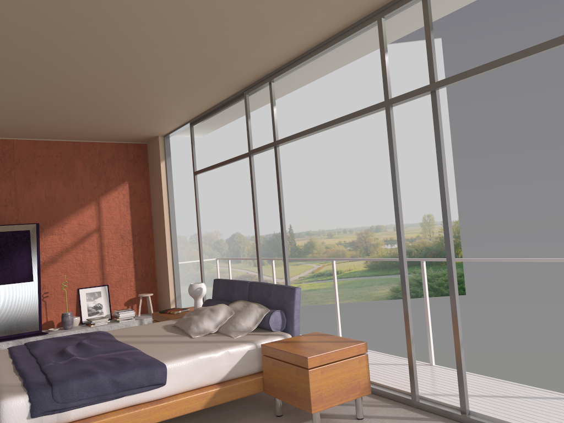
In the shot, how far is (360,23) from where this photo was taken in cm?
409

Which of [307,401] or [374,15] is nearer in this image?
[307,401]

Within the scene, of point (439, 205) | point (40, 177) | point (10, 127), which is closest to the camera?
point (10, 127)

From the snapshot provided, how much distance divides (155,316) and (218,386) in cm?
251

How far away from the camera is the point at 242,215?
24934mm

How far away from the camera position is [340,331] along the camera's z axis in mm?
5714

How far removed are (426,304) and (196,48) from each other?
319cm

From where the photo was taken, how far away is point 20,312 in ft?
22.1

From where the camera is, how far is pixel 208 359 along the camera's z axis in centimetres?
374

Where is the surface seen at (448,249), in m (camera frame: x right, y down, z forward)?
(1.19, 0.27, 3.51)

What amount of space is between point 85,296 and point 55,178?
1881 mm

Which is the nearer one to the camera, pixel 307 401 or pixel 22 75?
pixel 307 401

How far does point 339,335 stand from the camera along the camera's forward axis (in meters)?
5.71

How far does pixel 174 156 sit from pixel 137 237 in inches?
700

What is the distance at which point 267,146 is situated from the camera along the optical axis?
5395mm

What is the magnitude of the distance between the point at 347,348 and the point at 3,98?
4.59m

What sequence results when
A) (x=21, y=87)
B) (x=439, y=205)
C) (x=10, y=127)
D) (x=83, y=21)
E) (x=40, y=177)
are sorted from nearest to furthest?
1. (x=83, y=21)
2. (x=21, y=87)
3. (x=10, y=127)
4. (x=40, y=177)
5. (x=439, y=205)

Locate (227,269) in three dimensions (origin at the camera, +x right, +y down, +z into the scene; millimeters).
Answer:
(-2796, 2965, 24919)

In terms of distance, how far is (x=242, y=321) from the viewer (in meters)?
4.37

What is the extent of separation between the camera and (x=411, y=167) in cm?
2412

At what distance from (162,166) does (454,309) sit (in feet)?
18.5

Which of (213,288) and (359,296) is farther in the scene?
(359,296)

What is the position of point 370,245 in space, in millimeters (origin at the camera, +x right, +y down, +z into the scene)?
(4381, 1706, 24204)
